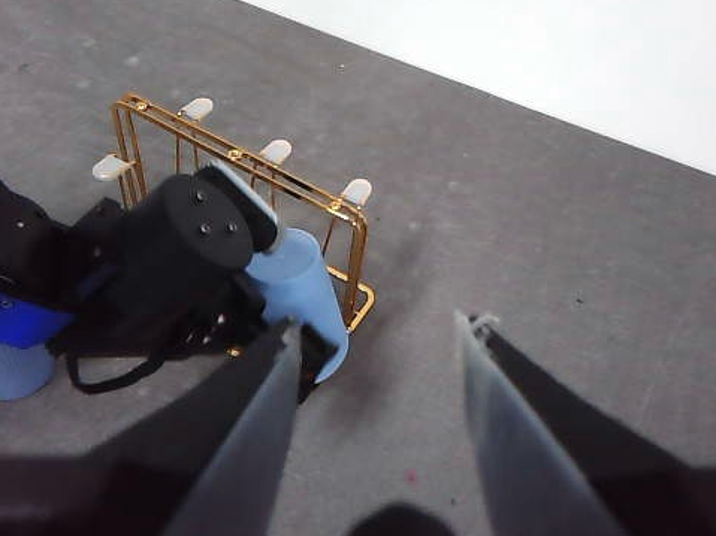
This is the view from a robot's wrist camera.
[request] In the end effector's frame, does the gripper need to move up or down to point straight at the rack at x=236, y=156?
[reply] down
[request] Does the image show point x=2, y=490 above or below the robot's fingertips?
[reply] below
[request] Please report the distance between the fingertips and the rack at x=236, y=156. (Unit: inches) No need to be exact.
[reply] about 15 in
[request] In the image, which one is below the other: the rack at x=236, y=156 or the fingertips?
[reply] the fingertips
